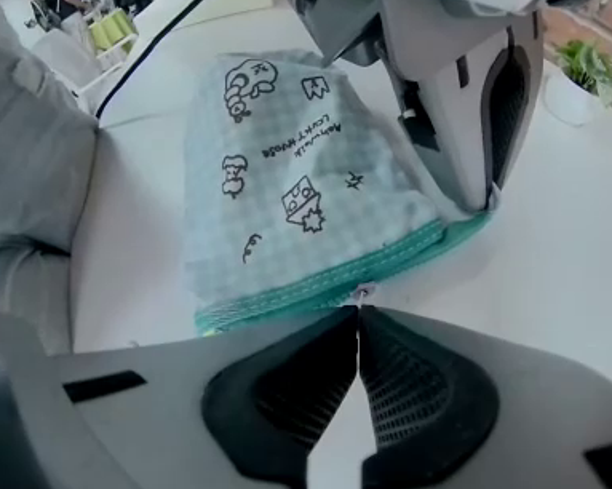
Input: Give me the depth of the pouch seen at (x=301, y=189). A rough figure will do. Reply in plain English.
Output: The picture puts the pouch seen at (x=301, y=189) at a depth of 5 in.
Input: Give me the depth of pixel (x=214, y=74). A rough figure will do. Reply in plain English.
Output: The picture puts pixel (x=214, y=74) at a depth of 5 in.
Input: Give me the depth of pixel (x=569, y=219). A rough figure will do. Reply in plain English.
Output: The picture puts pixel (x=569, y=219) at a depth of 4 in.
Input: Give me the depth of pixel (x=210, y=122). A rough figure will do. Reply in plain English.
Output: The picture puts pixel (x=210, y=122) at a depth of 6 in.
Input: Give me the depth of pixel (x=278, y=285). A rough figure will do. Reply in plain English.
Output: The picture puts pixel (x=278, y=285) at a depth of 5 in.
Input: Give me the depth of pixel (x=536, y=179). A rough figure will do. Reply in plain English.
Output: The picture puts pixel (x=536, y=179) at a depth of 5 in.
